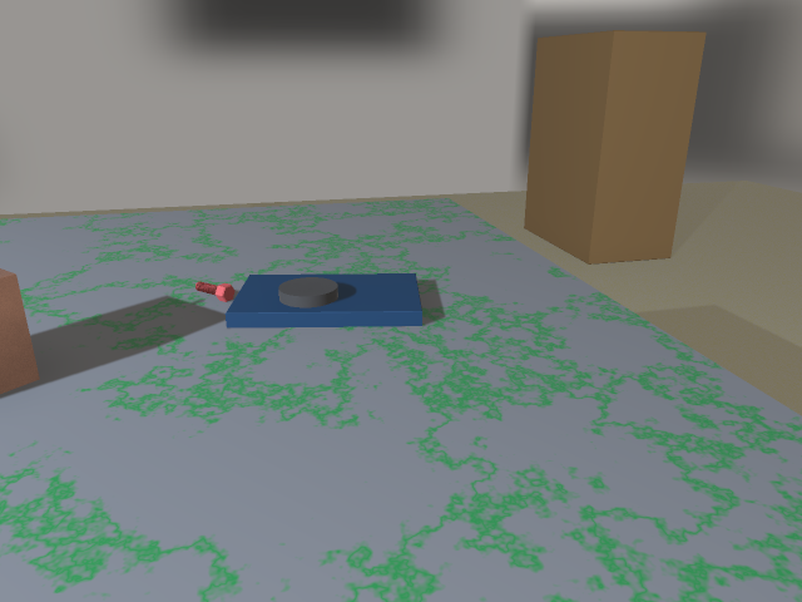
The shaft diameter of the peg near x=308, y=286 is 1.7 inches.
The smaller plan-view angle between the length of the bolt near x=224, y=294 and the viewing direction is 59°.
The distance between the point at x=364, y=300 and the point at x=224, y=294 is 4.4 inches.
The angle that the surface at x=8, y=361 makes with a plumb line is 0°.
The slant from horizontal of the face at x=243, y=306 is 1°.
